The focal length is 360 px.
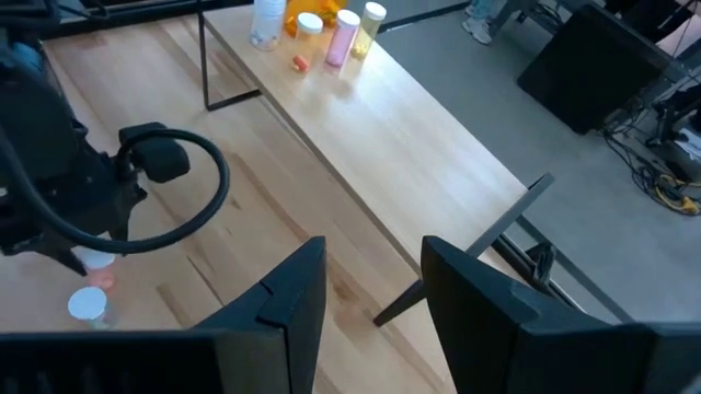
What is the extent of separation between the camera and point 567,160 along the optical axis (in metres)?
2.21

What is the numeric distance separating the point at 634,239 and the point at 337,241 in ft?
7.31

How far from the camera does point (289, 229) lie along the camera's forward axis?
461 mm

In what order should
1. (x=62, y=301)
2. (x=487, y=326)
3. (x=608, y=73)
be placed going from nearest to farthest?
(x=487, y=326), (x=62, y=301), (x=608, y=73)

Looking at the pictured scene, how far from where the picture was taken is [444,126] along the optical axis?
1.435 feet

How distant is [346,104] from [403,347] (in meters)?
0.29

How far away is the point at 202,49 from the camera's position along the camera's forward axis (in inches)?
17.73

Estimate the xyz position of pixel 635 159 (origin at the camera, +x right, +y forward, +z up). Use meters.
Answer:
(1.976, 2.430, 0.238)

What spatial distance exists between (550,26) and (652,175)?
1.28 meters

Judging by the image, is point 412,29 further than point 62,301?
Yes

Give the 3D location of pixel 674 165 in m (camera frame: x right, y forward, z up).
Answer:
(2.285, 2.479, 0.196)

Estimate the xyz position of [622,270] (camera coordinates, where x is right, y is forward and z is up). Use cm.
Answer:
(141.5, 182.4, -39.9)

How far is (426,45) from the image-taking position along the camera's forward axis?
2448 mm

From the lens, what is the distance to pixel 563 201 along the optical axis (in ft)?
6.51

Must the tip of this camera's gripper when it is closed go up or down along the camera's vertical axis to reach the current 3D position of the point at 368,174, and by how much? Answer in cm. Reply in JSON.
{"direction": "up", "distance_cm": 3.8}

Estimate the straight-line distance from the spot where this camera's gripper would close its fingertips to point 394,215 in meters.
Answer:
0.23

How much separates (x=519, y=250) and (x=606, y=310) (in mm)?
1517

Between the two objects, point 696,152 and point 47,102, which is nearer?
point 47,102

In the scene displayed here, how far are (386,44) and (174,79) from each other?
6.608 ft

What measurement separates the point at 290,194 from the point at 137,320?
227mm

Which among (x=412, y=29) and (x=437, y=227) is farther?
(x=412, y=29)

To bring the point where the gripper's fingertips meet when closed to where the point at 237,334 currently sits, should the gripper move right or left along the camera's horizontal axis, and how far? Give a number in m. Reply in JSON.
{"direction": "left", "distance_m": 0.024}

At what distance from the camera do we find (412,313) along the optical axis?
450 mm

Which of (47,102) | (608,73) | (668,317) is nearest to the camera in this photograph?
(47,102)

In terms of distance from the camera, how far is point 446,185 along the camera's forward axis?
1.258 ft

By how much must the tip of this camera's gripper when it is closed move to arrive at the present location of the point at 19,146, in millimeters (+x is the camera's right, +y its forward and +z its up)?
(-175, 67, 42)

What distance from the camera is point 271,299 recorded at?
6.8 cm
